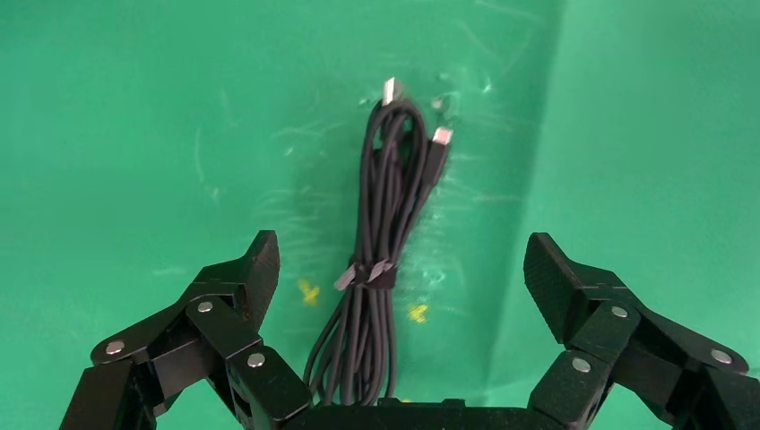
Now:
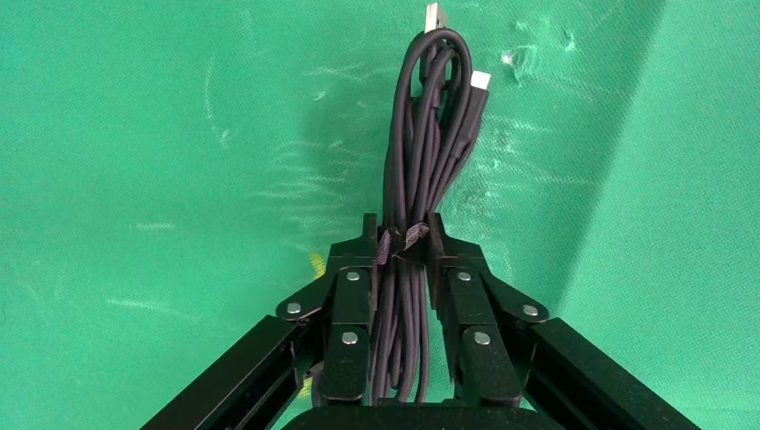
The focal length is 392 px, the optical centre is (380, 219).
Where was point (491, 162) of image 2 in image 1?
[434, 190]
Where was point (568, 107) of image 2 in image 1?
[491, 139]
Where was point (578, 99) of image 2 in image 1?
[498, 131]
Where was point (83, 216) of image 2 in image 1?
[108, 269]
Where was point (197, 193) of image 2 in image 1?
[198, 241]
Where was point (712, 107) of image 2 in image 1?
[607, 126]
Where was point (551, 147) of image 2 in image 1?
[482, 172]
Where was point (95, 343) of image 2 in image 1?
hidden
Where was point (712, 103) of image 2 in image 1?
[608, 123]
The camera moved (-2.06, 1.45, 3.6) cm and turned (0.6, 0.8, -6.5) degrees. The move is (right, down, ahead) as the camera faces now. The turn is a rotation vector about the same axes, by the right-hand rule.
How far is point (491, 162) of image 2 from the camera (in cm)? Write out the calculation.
In image 1: (434, 190)
Lens distortion: small
Without the rotation = (434, 190) rotated by (-0.6, -0.8, 6.5) degrees = (431, 200)
Disparity in x = 431 - 491 = -60 px
Pixels from centre = 431 - 380 = 51 px
Depth = (focal length * move right - pixels from centre * move ahead) / disparity = (392 * (-2.06) - 51 * 3.6) / (-60) = (-807.52 - 183.6) / (-60) = -991.12 / (-60) = 16.5 cm
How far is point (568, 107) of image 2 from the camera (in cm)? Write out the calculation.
In image 1: (491, 139)
Lens distortion: small
Without the rotation = (491, 139) rotated by (-0.6, -0.8, 6.5) degrees = (493, 156)
Disparity in x = 493 - 568 = -75 px
Pixels from centre = 493 - 380 = 113 px
Depth = (focal length * move right - pixels from centre * move ahead) / disparity = (392 * (-2.06) - 113 * 3.6) / (-75) = (-807.52 - 406.8) / (-75) = -1214.32 / (-75) = 16.2 cm
